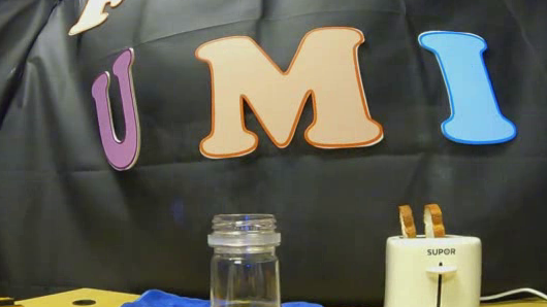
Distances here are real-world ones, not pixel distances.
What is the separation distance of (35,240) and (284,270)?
2.736 ft

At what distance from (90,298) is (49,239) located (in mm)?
332

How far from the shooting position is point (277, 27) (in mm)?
729

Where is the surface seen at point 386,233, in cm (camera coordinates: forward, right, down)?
(56.3, 21.0, 15.8)

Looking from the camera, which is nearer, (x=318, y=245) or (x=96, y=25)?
(x=318, y=245)

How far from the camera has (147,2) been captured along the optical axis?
90.8 centimetres

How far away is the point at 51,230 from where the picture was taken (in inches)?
32.10

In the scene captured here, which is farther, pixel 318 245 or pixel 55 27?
pixel 55 27

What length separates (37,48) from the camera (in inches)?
40.98

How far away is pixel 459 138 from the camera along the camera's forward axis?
0.557 m

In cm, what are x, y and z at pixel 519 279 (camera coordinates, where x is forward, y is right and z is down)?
(46.0, 48.5, 23.4)

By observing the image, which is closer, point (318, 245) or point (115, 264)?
point (318, 245)

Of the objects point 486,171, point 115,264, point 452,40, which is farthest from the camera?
point 115,264

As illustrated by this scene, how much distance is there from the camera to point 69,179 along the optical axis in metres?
0.825

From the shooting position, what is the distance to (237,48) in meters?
0.736

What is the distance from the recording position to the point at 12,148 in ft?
3.120

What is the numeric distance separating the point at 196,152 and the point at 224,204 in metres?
0.147

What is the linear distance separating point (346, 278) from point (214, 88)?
1.770 ft

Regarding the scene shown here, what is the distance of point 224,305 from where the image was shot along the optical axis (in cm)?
14.5

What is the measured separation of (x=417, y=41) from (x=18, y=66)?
1.382 m

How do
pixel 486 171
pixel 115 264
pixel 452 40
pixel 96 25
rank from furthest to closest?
pixel 96 25 > pixel 115 264 > pixel 452 40 > pixel 486 171

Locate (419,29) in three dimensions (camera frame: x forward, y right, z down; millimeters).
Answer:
(633, 315, -332)

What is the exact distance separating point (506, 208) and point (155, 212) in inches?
29.35
